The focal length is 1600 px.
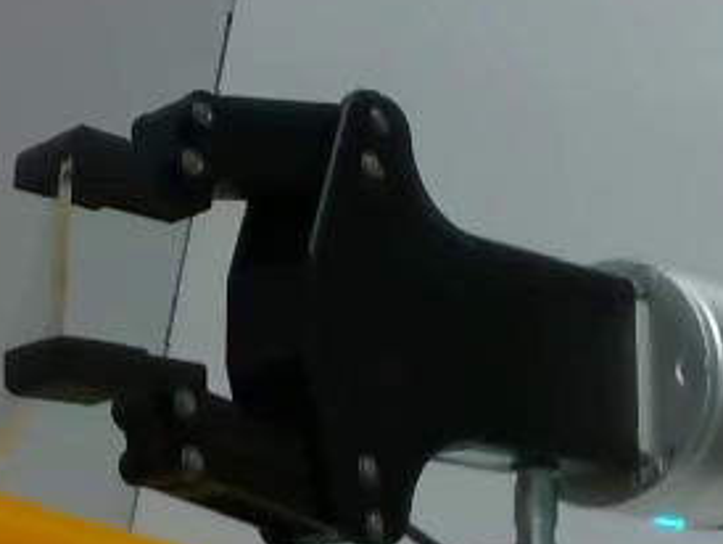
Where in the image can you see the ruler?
(64, 265)

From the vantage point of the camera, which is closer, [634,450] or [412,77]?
[634,450]

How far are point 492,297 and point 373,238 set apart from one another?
0.109 feet

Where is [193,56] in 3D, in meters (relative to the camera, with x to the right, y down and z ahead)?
(-0.094, -0.120, 0.905)

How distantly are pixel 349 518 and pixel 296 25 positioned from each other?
24.72 inches

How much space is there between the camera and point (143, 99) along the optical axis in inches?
33.70

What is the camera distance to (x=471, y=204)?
0.90 meters

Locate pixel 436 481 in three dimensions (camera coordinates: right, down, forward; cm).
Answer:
(4.2, 11.6, 88.8)

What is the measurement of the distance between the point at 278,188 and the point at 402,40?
0.57 m

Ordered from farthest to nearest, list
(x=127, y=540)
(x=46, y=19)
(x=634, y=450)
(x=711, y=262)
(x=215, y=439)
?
(x=711, y=262) > (x=46, y=19) > (x=127, y=540) > (x=634, y=450) > (x=215, y=439)

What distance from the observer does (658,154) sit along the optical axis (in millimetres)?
870

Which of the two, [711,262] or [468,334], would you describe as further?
[711,262]

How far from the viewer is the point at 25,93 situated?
29.27 inches

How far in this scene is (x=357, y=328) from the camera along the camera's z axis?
0.33m

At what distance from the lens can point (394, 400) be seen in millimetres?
337

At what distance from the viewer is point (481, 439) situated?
0.35 m

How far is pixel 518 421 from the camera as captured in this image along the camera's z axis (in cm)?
35.6

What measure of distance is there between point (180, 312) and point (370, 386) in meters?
0.61
